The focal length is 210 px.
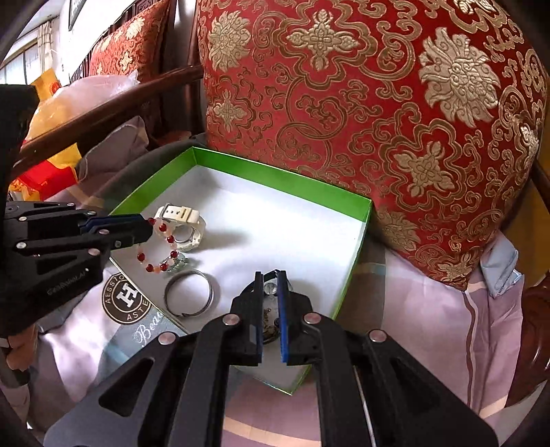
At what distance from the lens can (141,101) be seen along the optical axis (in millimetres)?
250

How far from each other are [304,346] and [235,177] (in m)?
0.269

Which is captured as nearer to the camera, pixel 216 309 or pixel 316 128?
pixel 316 128

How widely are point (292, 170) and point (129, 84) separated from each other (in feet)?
1.356

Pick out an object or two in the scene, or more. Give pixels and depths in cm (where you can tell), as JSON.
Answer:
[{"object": "printed card", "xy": [138, 310], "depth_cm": 20.6}, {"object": "black watch", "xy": [270, 289]}, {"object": "green-walled box", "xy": [275, 172], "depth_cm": 26.0}, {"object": "big red-and-gold cushion", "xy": [377, 103], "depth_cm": 13.6}, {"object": "silver bangle", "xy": [188, 292]}, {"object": "red-and-pale bead bracelet", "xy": [140, 256]}]

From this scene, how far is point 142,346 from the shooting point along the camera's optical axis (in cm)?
17.6

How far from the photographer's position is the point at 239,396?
15.1cm

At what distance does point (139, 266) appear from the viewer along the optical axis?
0.793 ft

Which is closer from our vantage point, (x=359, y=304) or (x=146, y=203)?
(x=359, y=304)

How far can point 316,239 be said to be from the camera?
0.885 feet

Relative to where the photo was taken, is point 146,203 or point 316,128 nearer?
point 316,128

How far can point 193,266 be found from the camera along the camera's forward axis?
9.79 inches

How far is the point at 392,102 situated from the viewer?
5.05 inches

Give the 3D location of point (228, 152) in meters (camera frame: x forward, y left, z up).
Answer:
(0.290, 0.064, 0.104)

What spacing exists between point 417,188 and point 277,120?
15.5 centimetres

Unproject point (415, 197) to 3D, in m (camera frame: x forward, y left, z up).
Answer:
(0.166, -0.136, 0.025)

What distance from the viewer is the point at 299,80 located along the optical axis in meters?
0.159

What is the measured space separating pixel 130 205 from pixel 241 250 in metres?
0.166
